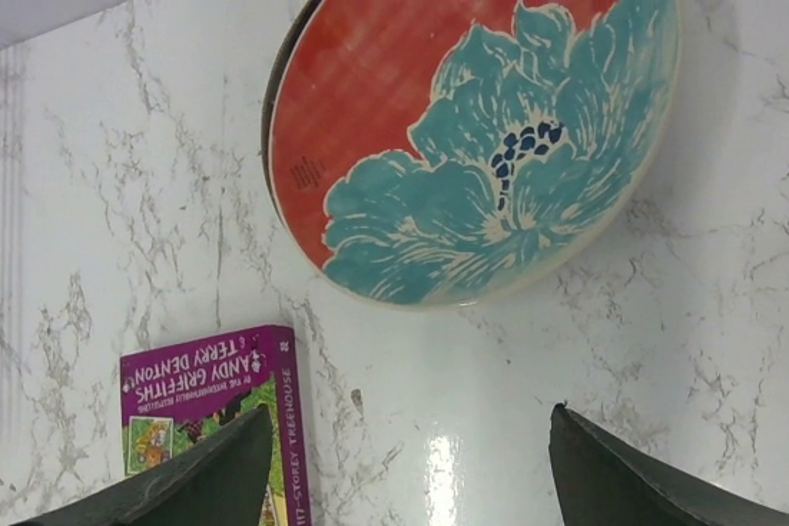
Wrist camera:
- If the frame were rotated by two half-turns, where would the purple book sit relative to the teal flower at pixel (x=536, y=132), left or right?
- Left
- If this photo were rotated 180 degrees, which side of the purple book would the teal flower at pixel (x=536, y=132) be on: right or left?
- Left
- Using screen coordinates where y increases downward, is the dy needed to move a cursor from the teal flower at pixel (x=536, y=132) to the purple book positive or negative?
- Positive
